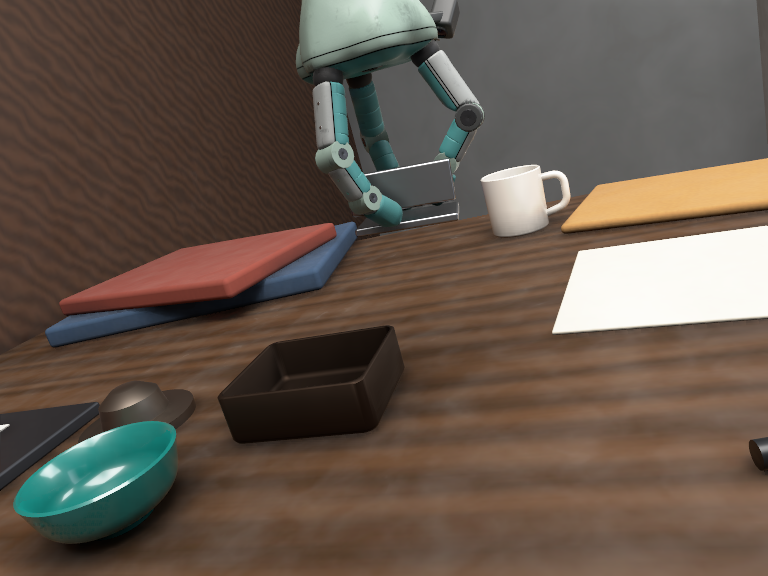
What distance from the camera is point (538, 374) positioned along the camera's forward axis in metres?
0.473

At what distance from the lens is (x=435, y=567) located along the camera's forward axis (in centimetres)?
30.7

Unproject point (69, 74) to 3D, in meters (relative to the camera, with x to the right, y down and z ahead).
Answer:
(-0.687, -0.467, 1.301)

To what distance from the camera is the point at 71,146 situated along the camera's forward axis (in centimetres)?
127.3

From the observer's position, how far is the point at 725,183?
0.816 meters

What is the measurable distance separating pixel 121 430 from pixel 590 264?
0.508 metres

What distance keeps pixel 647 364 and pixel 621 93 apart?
3287 mm

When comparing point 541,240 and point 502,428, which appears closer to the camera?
point 502,428

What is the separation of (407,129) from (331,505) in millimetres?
3488

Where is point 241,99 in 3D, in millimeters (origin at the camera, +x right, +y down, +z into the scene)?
(-478, -633, 1998)

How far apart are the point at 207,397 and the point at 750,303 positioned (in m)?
0.504

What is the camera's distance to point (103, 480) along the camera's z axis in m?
0.461

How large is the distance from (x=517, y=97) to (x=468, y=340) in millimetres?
3184

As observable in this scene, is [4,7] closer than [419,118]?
Yes

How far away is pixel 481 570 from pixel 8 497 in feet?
1.407

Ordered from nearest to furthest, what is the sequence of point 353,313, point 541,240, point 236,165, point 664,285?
point 664,285 < point 353,313 < point 541,240 < point 236,165

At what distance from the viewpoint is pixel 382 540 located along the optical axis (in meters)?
0.337

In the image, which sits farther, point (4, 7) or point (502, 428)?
point (4, 7)

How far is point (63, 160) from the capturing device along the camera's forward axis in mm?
1247

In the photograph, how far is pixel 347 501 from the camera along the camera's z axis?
380 millimetres

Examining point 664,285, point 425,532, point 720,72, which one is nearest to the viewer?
point 425,532

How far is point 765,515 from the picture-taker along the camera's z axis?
28.4cm

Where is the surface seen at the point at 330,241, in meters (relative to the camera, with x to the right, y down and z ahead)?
(-0.095, -0.083, 1.059)
